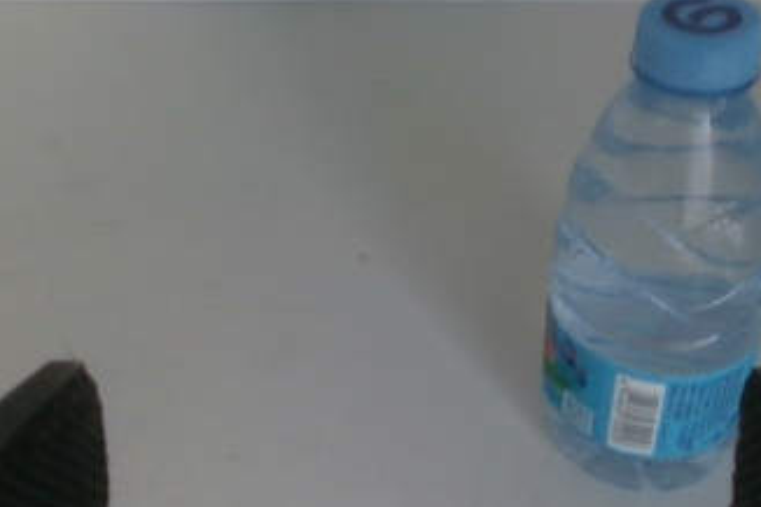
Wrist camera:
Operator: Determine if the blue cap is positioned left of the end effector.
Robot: no
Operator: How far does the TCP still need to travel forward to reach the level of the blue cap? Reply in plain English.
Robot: 14.7 cm from the fingertips.
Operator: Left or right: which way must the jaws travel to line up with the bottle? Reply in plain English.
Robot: right
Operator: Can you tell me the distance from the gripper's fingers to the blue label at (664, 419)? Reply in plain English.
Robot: My estimate: 21.5 cm.
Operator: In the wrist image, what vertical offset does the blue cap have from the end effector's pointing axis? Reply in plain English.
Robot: Go 1.1 cm up.
